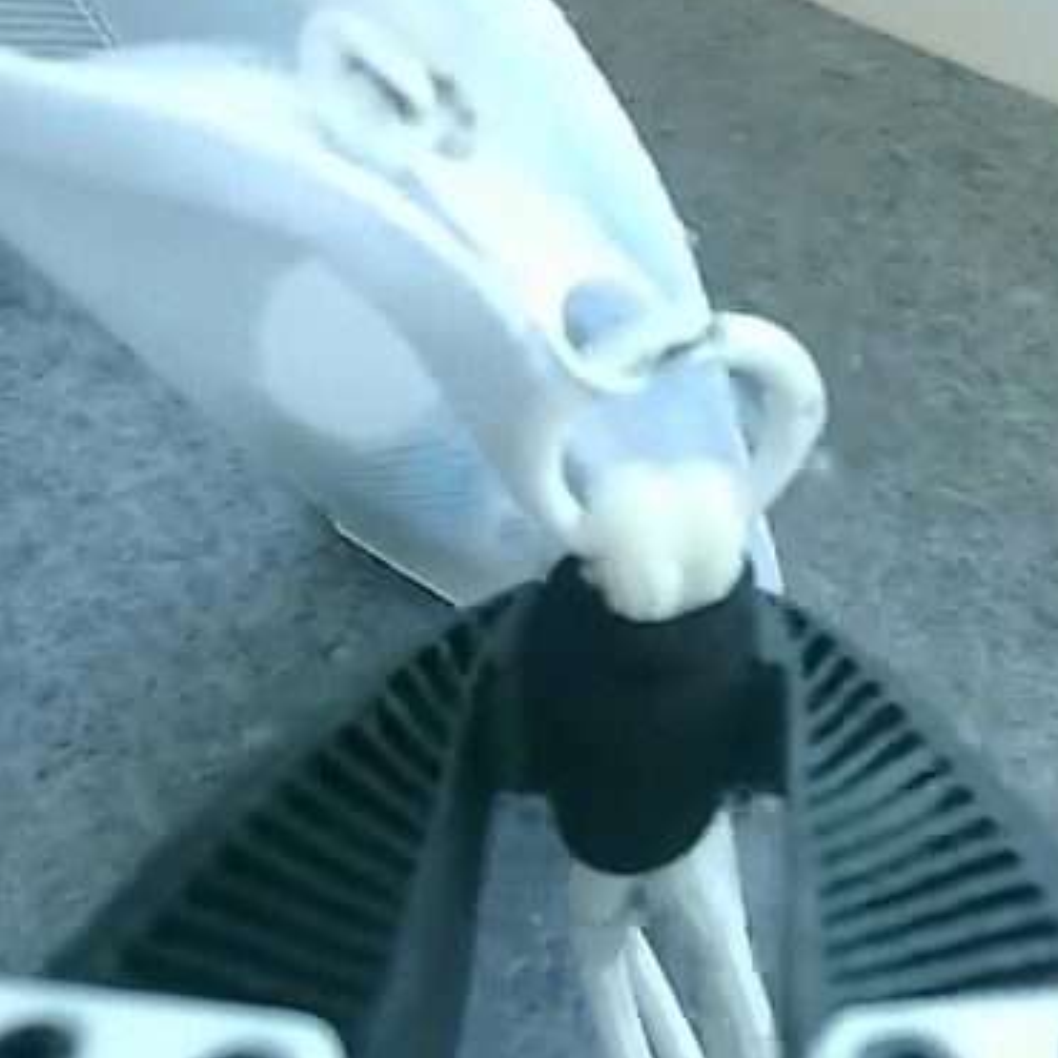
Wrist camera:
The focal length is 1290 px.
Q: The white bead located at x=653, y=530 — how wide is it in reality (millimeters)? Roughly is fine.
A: 15 millimetres
